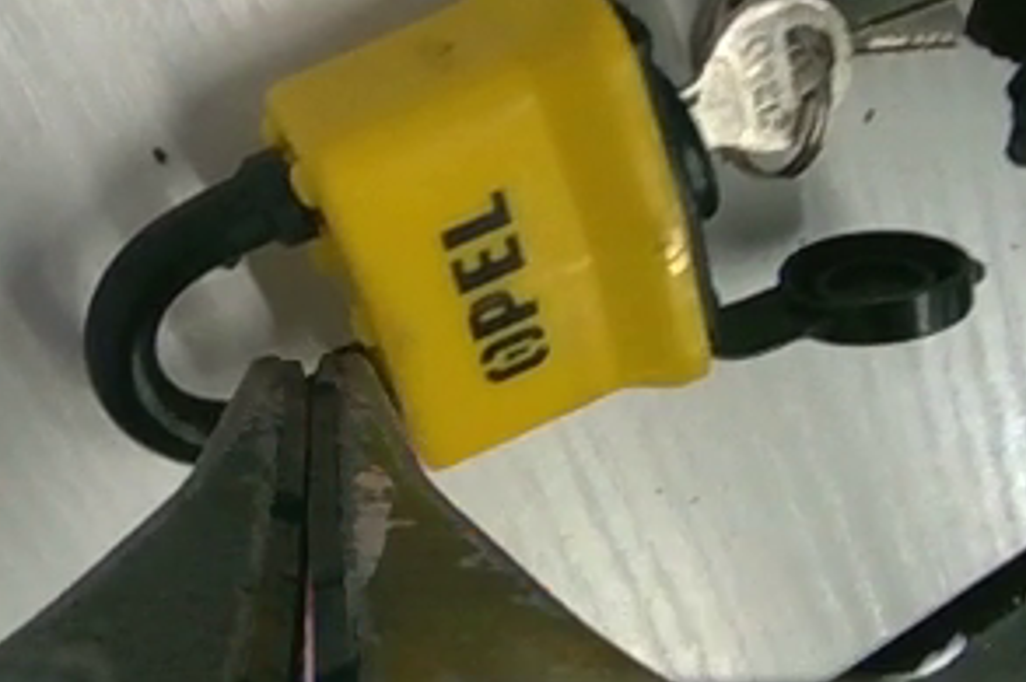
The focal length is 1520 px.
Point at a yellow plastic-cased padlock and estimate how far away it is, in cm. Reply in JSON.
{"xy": [467, 138], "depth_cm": 14.7}
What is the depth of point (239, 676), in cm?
7.6
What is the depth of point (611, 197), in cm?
15.2
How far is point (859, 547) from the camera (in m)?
0.217
